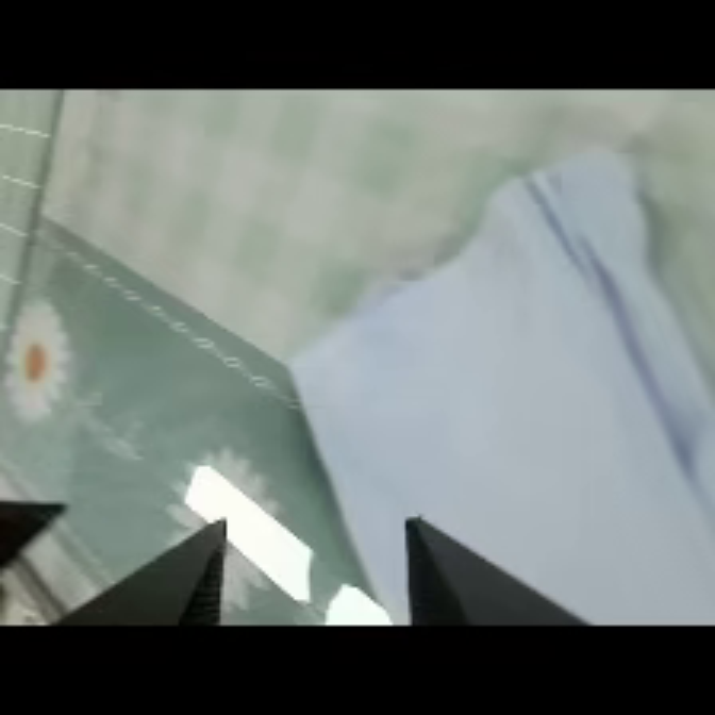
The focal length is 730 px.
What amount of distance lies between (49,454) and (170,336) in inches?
8.98

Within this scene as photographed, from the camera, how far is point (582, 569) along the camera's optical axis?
14.15 inches

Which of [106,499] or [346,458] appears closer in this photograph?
[346,458]

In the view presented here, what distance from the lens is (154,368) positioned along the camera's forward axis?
579mm

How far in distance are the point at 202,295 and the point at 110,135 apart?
17.3cm

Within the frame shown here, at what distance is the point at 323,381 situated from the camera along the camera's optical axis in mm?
455

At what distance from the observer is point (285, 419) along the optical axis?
19.15 inches

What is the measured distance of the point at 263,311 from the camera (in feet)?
1.598

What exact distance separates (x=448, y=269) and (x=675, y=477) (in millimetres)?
150

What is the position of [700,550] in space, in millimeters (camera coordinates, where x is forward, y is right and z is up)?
(325, 172, -68)

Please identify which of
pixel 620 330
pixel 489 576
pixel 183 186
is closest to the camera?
pixel 489 576

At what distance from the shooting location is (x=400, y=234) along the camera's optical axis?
0.405m

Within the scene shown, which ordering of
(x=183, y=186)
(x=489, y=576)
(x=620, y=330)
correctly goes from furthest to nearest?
(x=183, y=186) > (x=620, y=330) > (x=489, y=576)

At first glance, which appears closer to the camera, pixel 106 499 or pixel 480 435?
pixel 480 435

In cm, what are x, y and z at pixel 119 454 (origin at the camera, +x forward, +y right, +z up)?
(62.2, -16.2, -4.9)

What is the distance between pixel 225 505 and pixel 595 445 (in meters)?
0.278

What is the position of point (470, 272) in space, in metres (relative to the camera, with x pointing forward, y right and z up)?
(0.380, 0.083, 0.065)

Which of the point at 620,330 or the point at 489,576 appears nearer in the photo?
the point at 489,576

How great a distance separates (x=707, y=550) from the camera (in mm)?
323

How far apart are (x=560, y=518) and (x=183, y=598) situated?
10.44 inches

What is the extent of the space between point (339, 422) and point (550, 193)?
0.592 feet

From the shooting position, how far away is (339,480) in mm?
453

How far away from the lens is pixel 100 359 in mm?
632
